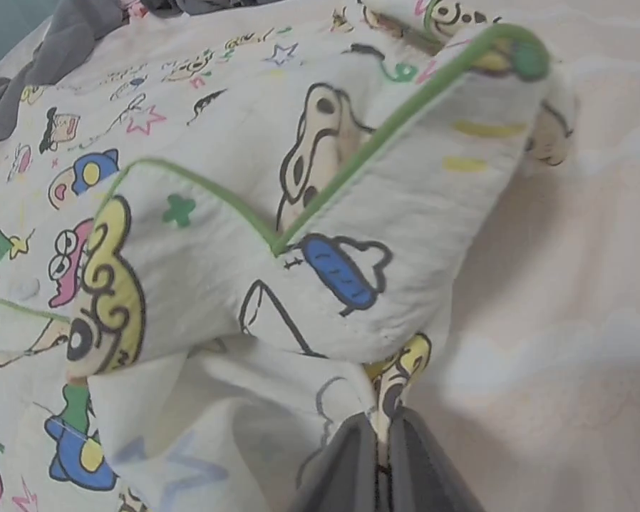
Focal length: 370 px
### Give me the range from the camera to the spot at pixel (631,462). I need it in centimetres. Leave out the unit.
6.9

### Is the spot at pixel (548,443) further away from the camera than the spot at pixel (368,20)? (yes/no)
no

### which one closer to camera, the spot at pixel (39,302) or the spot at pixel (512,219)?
spot at pixel (512,219)

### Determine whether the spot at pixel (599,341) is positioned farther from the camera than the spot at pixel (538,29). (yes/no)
no

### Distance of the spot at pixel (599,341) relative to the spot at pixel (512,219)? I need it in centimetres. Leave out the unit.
5.1

